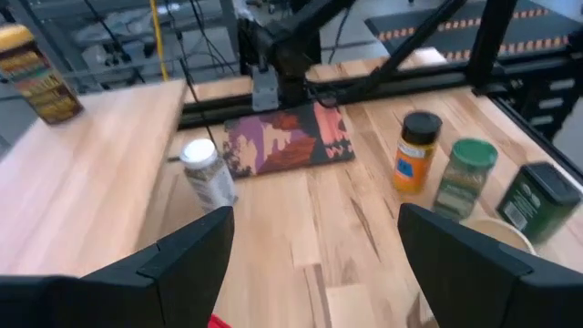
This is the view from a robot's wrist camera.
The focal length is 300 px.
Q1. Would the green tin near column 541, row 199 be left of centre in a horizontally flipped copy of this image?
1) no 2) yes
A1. 2

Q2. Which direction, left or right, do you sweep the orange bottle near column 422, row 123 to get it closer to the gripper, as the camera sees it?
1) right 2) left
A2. 2

